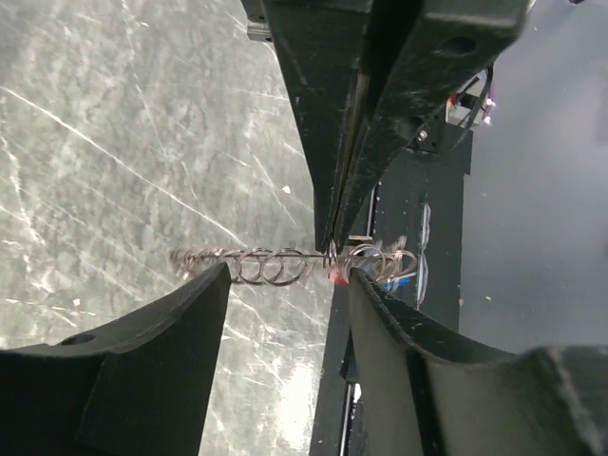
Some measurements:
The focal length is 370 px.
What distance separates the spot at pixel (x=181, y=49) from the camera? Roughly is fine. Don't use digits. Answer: forty-four centimetres
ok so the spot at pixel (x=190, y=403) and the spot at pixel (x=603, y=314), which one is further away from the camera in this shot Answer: the spot at pixel (x=603, y=314)
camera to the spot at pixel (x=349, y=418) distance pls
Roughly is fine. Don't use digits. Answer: thirty-nine centimetres
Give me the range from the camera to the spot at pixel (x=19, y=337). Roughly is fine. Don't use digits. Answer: thirty-four centimetres
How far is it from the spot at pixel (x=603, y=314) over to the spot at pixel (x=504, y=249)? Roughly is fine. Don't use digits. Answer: sixteen centimetres
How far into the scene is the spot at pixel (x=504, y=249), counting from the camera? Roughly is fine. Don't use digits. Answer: forty-seven centimetres
